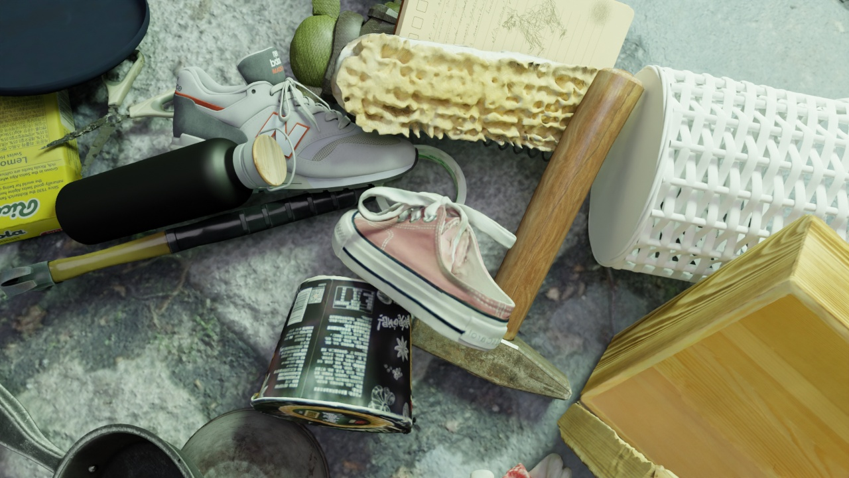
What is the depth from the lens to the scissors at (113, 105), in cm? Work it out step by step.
Edges: (42, 148), (144, 62)
Physical size parallel to the image plane: about 13.4 cm
Size in pixels = sqrt((144 - 42)^2 + (148 - 62)^2) = 133 px
Focal length: about 610 px
Distance from the camera = focal length * physical size / size in pixels = 610 * 13.4 / 133 = 61.5 cm
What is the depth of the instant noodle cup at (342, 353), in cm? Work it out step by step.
Edges: (250, 401), (412, 402)
Physical size parallel to the image plane: about 14.0 cm
Size in pixels = sqrt((412 - 250)^2 + (402 - 401)^2) = 162 px
Distance from the camera = focal length * physical size / size in pixels = 610 * 14.0 / 162 = 52.7 cm
